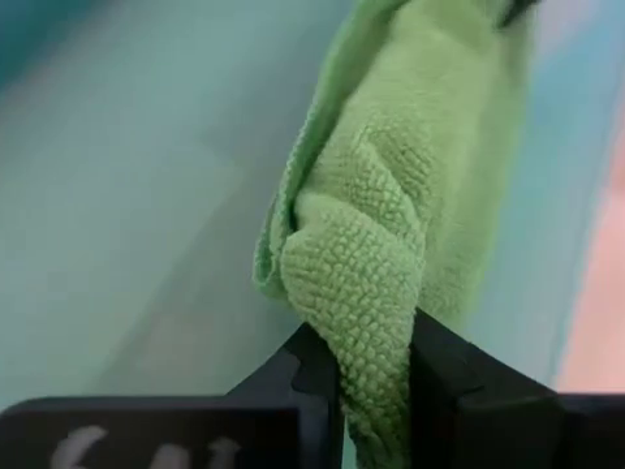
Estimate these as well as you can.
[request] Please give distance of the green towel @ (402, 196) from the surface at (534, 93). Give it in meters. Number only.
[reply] 0.152
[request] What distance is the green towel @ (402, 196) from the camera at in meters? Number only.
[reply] 0.095
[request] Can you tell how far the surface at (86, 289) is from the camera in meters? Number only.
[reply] 0.136
